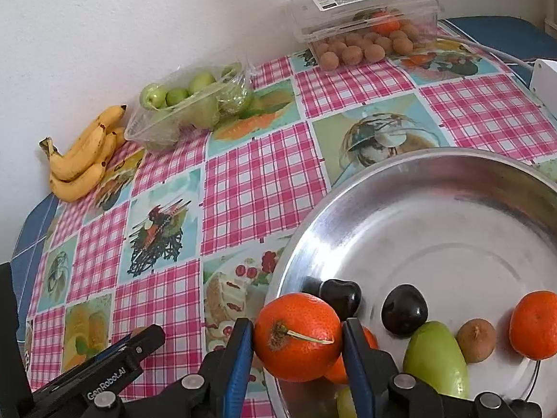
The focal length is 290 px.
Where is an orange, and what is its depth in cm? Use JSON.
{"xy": [289, 357], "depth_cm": 10.4}
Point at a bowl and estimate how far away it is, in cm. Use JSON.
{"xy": [473, 227], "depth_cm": 18.1}
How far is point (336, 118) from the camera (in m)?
0.27
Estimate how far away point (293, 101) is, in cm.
31.2
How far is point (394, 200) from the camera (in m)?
0.20
